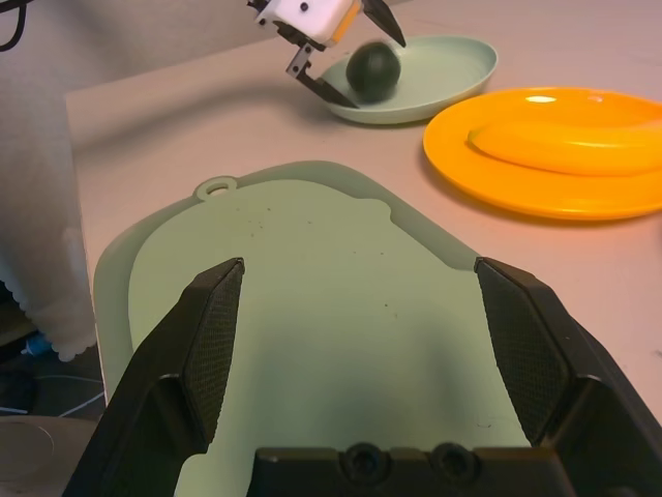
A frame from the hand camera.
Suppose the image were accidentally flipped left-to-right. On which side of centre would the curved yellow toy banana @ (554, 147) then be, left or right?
left
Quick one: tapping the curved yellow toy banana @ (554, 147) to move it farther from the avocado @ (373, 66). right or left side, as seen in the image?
left
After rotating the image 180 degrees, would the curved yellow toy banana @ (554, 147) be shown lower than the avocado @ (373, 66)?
no
